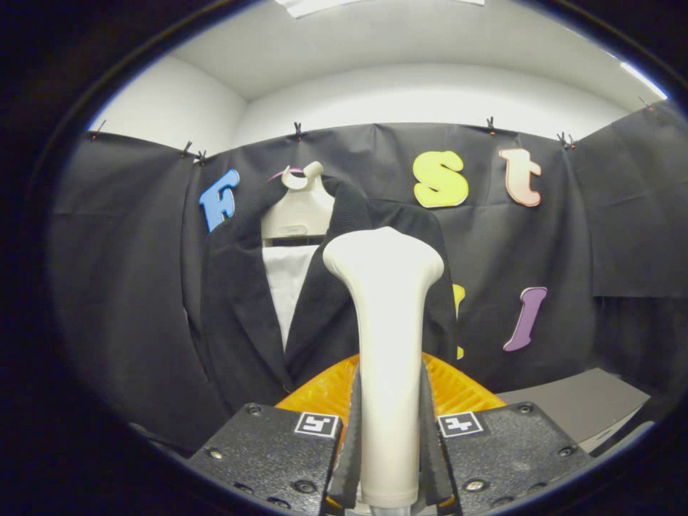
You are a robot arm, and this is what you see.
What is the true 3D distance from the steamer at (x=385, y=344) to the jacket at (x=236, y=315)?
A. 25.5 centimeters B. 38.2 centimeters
A
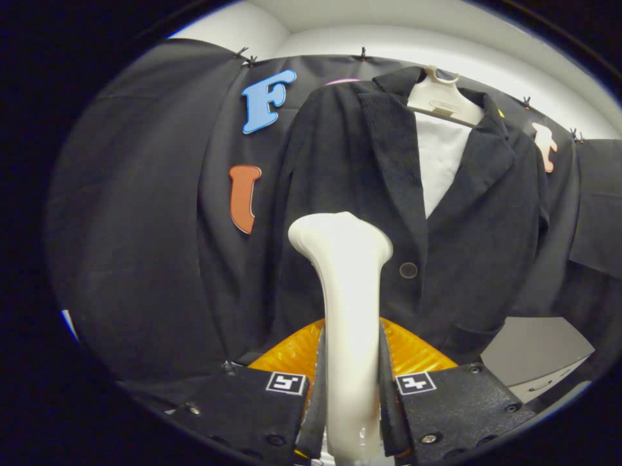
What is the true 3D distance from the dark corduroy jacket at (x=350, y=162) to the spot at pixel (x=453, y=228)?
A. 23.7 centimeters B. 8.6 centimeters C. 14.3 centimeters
C
